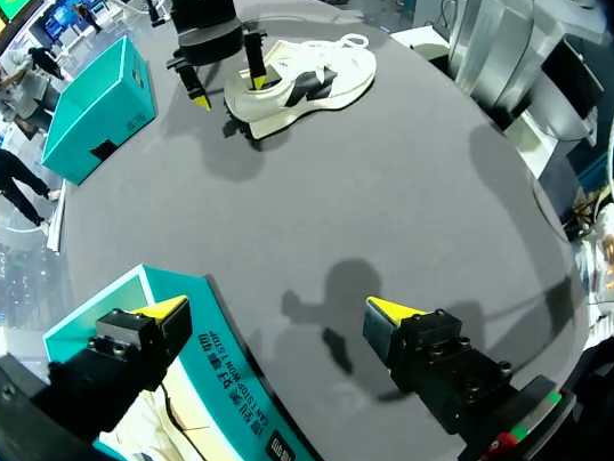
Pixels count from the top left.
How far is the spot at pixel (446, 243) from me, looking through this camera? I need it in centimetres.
Approximately 31.1cm
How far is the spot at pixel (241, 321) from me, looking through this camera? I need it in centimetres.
Approximately 31.0cm
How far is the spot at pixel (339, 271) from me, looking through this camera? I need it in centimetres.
Approximately 31.7cm
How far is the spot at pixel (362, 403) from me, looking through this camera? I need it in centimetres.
Approximately 26.5cm
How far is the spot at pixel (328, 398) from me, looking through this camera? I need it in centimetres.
Approximately 27.2cm
